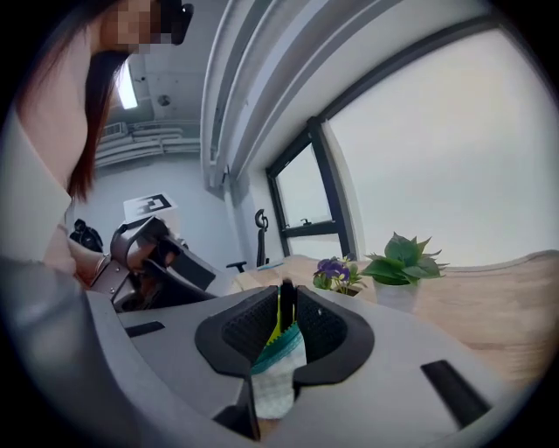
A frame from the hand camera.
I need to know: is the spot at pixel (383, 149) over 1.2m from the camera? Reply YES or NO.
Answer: NO
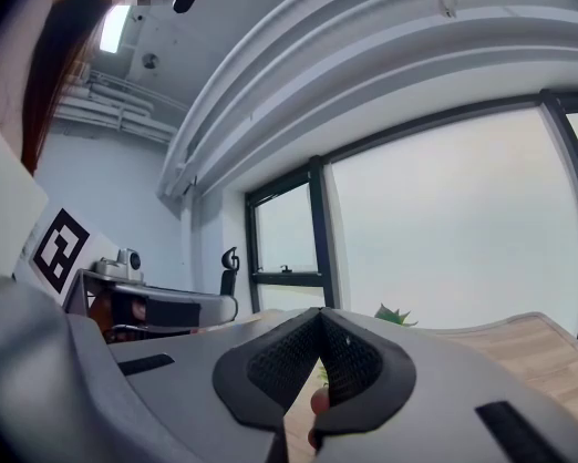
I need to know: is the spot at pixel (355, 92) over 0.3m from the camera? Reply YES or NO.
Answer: YES
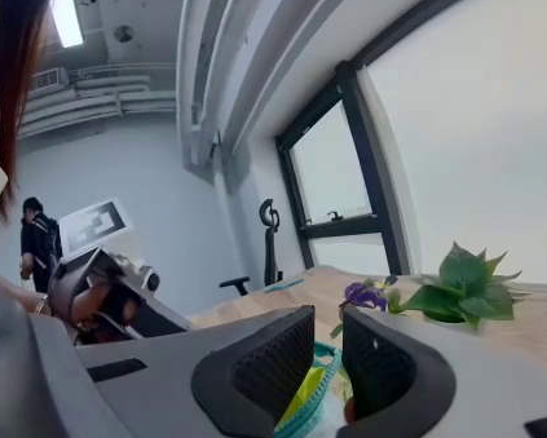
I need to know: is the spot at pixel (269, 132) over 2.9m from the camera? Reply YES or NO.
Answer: NO
